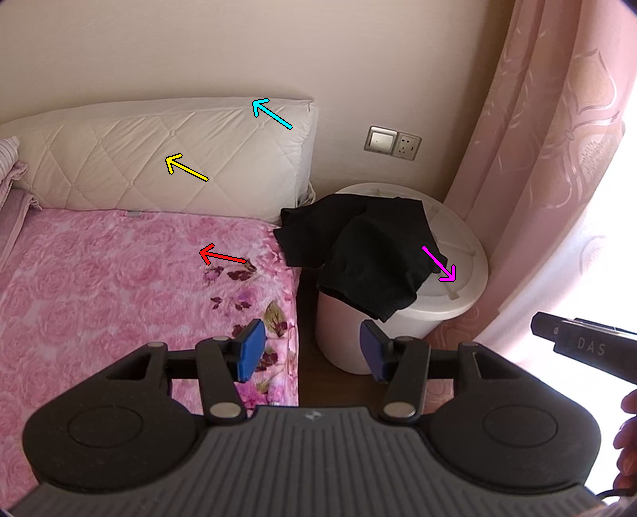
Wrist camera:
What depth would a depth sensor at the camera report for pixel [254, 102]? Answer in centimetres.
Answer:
Around 66.2 cm.
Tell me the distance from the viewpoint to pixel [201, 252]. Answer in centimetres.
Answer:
That's 64.2 cm.
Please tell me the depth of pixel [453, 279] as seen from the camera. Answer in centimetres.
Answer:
I'd say 68.2 cm.
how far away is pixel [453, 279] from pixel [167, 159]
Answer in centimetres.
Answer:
Estimated: 76.6 cm.
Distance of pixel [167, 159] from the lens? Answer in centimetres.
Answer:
Depth: 65.1 cm.
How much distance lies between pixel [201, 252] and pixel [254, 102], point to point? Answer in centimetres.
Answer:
Roughly 38.8 cm in a straight line.
